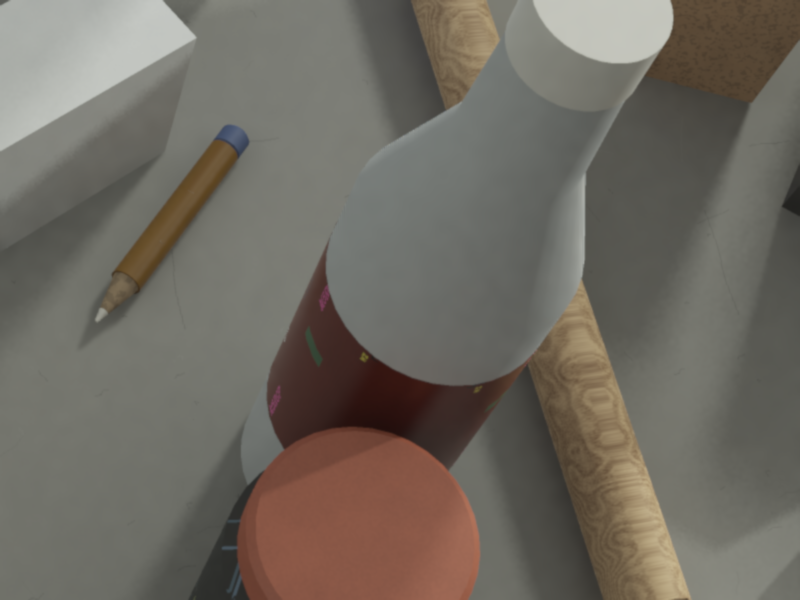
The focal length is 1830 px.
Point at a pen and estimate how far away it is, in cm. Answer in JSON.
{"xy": [174, 217], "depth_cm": 57.2}
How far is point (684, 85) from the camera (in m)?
0.665
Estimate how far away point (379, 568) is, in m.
0.435
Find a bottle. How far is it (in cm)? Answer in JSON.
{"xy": [459, 241], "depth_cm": 41.0}
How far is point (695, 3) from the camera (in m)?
0.626
